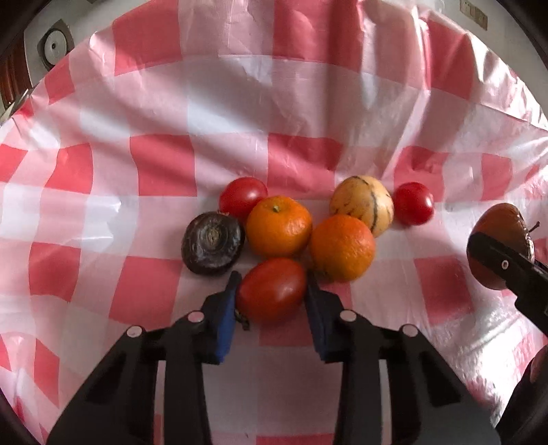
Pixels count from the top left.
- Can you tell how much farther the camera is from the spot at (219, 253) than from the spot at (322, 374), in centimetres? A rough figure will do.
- 3 cm
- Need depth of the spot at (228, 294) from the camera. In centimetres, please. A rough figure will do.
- 9 cm
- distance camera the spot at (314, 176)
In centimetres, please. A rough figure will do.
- 16 cm
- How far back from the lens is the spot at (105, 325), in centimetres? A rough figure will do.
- 10 cm
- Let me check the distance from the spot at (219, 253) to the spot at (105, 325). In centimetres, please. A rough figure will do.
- 11 cm
